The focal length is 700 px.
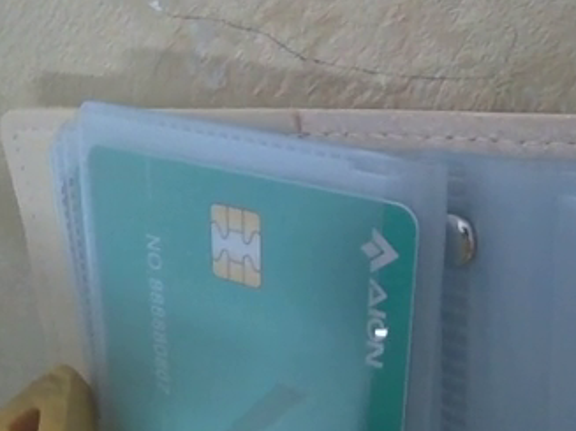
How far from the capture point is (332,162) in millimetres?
87

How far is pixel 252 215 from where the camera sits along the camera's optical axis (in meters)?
0.093

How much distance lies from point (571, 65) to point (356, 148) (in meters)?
0.027

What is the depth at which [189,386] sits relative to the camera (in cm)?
10.9

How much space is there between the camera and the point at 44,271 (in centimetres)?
14.3

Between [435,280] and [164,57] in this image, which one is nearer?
[435,280]

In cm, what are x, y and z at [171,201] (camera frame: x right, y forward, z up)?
(-1.6, 10.0, 0.2)

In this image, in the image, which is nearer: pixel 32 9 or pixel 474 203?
pixel 474 203

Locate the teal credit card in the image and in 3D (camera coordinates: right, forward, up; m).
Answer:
(275, 343), at (-0.002, 0.097, -0.018)

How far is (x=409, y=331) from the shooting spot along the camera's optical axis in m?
0.086

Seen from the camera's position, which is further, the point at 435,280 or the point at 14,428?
the point at 14,428

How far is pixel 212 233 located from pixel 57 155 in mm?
34

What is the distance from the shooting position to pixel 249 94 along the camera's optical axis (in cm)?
10.3

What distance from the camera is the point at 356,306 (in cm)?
8.8

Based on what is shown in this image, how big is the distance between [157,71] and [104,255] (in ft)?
0.099

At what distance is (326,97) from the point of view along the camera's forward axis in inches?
3.76

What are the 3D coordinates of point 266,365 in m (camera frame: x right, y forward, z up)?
(-0.003, 0.099, -0.021)

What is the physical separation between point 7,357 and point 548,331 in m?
0.126
